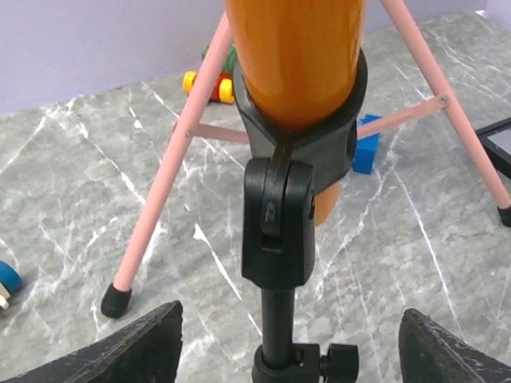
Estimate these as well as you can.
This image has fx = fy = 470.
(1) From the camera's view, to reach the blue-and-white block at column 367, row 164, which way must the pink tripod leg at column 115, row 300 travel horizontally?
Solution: Right.
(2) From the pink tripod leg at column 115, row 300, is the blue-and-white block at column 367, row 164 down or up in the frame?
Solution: Up.
